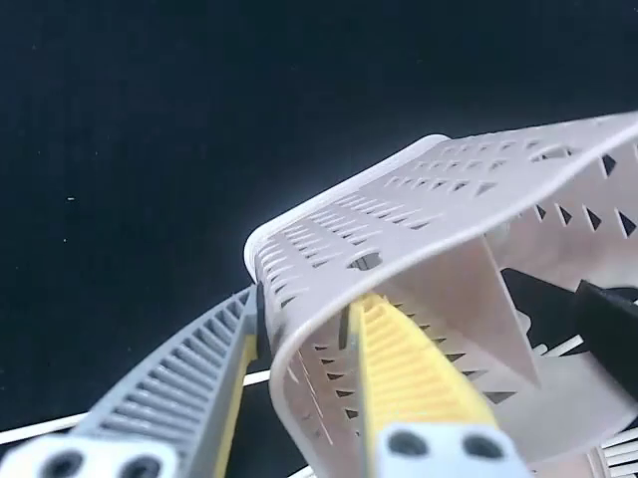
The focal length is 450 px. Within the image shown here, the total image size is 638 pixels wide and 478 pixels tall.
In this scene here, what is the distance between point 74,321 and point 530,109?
34.5 cm

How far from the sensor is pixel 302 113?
0.318 metres

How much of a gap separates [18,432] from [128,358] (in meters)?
0.071

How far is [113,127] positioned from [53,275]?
102 mm

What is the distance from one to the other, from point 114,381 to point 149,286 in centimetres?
5.9

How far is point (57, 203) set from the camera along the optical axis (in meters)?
0.288

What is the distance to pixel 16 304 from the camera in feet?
0.895

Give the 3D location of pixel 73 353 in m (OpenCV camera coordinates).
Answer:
(-0.139, 0.071, 0.270)

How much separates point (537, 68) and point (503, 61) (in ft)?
0.089

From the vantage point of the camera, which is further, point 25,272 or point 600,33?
point 600,33

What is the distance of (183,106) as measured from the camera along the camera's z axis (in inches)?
12.16

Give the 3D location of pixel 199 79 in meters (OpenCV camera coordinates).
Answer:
(-0.075, -0.106, 0.314)

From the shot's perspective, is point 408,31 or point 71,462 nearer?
point 71,462

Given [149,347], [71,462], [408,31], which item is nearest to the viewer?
[71,462]

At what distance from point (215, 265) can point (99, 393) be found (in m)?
0.100

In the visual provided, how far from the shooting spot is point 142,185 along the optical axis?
0.970 feet

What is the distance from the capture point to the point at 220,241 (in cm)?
29.4

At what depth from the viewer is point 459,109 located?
332mm

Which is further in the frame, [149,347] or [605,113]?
[605,113]

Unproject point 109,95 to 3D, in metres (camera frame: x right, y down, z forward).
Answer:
(-0.133, -0.092, 0.304)

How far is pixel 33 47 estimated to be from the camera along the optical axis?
1.000 feet

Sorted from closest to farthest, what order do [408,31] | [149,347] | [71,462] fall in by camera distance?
1. [71,462]
2. [149,347]
3. [408,31]

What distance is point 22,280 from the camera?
276mm
